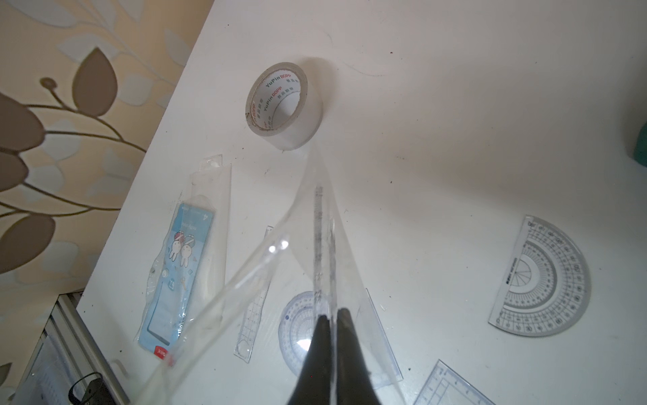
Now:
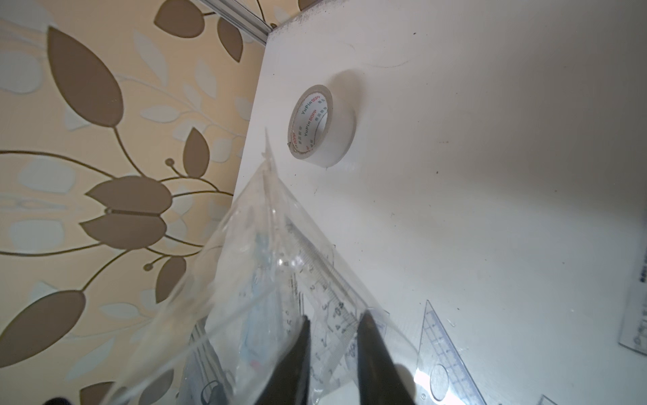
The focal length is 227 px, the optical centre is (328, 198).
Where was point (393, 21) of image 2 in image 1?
[373, 31]
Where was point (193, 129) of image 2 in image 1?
[97, 49]
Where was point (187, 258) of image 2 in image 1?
[58, 219]
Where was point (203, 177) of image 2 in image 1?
[102, 118]
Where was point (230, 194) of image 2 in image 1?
[142, 150]
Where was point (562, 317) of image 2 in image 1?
[459, 305]
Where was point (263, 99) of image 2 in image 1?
[210, 48]
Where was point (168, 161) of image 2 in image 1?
[46, 81]
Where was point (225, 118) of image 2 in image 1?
[148, 52]
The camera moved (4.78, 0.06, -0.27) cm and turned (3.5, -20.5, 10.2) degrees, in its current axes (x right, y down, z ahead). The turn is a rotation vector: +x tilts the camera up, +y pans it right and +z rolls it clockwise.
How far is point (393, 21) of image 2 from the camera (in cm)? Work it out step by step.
Match in image 1: (373, 31)
Lens distortion: small, but non-square pixels can throw off triangulation
Depth ≈ 28.6 cm
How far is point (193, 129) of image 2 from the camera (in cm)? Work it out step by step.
Match in image 1: (97, 49)
Lens distortion: small, but non-square pixels can throw off triangulation
Depth ≈ 54.9 cm
